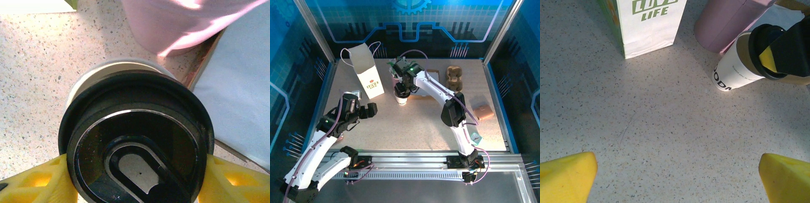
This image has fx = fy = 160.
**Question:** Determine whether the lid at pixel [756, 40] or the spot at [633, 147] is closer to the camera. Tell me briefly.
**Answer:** The lid at pixel [756, 40], it seems.

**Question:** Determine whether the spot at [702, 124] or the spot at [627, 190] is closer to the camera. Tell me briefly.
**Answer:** The spot at [627, 190], it seems.

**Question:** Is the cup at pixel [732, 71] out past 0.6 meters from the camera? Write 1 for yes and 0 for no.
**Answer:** 0

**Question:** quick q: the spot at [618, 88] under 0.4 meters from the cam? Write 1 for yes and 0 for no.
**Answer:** 1

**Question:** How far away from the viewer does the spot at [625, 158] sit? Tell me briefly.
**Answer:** 0.278 meters from the camera.

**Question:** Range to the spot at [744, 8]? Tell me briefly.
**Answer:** 0.268 meters.

